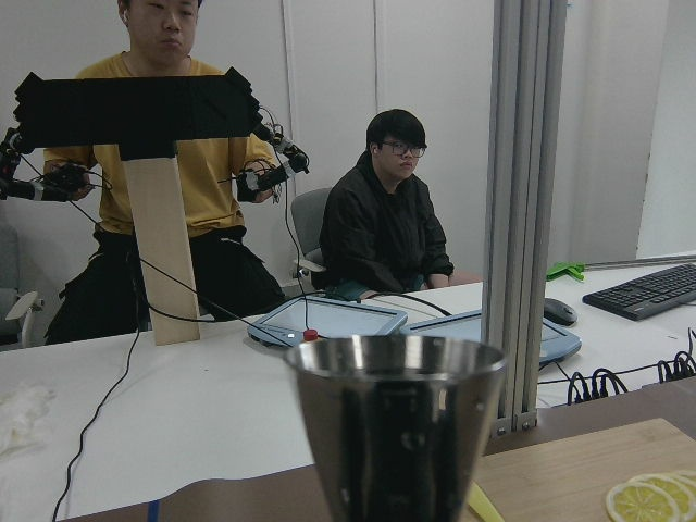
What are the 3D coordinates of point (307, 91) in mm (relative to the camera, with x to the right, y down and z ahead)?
(-188, -782, 2299)

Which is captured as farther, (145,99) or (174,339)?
(174,339)

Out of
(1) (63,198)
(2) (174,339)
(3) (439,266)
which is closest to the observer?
(2) (174,339)

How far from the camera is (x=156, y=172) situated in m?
0.99

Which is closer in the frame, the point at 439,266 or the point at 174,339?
the point at 174,339

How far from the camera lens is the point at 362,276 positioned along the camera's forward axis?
185.6 cm

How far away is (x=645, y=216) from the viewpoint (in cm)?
223.4

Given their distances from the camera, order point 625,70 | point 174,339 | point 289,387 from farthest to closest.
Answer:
point 625,70 → point 174,339 → point 289,387

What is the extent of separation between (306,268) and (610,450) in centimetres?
155.2

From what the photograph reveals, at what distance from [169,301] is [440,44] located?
1.97 meters

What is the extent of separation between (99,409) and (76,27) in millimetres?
1735

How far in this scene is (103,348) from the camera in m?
1.08

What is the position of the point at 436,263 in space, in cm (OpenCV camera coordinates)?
(34.6, 0.0, 199.0)

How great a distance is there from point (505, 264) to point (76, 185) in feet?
3.94

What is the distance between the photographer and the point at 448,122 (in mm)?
2562

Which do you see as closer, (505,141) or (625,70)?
(505,141)

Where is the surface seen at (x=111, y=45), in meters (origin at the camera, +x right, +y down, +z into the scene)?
(-0.952, -0.878, 2.024)

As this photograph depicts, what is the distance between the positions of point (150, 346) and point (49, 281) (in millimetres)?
1401

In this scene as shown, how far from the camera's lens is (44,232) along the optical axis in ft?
6.94

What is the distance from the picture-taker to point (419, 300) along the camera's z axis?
122.4cm

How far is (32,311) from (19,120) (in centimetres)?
110.3

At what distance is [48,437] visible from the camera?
2.590 feet

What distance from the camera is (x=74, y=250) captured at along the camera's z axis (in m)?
2.18
